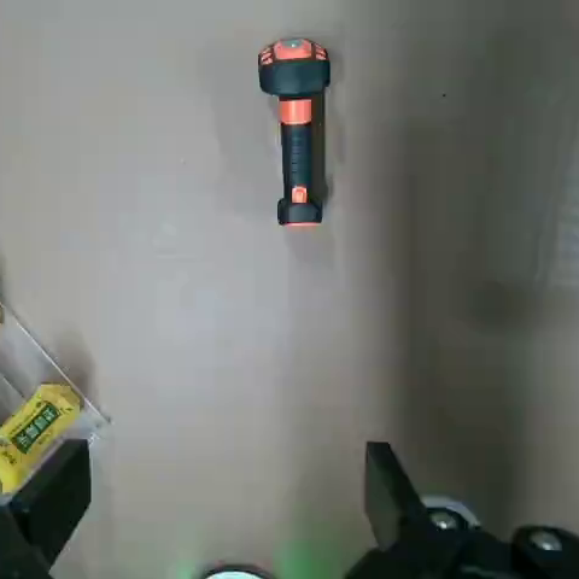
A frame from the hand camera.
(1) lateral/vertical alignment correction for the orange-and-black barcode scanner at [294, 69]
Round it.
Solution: 4 cm right; 23 cm up
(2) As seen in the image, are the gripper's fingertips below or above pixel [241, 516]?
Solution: above
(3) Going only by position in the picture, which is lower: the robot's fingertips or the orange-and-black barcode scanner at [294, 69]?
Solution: the robot's fingertips
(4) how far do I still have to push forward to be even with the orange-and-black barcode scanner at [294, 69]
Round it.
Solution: 32 cm
